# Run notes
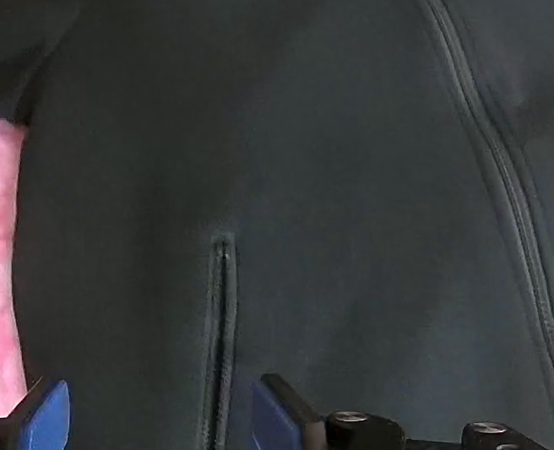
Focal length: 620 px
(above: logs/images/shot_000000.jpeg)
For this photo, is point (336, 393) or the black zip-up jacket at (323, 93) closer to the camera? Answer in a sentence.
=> That would be point (336, 393).
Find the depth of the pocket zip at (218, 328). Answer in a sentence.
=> It's about 290 mm away.
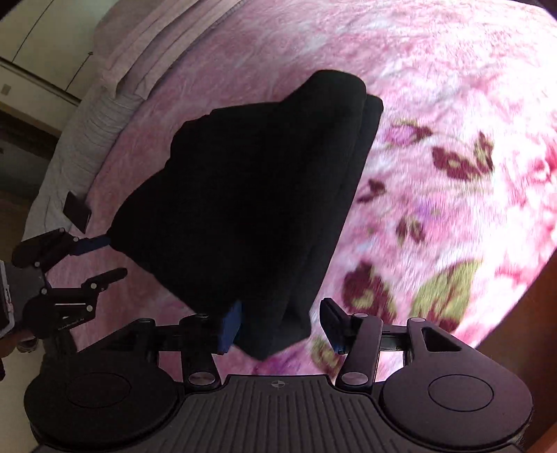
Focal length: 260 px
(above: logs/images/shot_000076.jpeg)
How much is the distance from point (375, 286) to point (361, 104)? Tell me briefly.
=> Best guess: 165 mm.
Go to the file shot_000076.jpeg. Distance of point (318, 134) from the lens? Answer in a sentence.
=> Point (318, 134) sits about 206 mm away.
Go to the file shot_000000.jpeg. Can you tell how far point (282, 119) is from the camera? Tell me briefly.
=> Approximately 329 mm.
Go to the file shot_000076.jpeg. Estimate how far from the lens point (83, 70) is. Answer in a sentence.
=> I'd say 1120 mm.
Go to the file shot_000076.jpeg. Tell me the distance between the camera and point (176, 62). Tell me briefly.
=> Close to 564 mm.
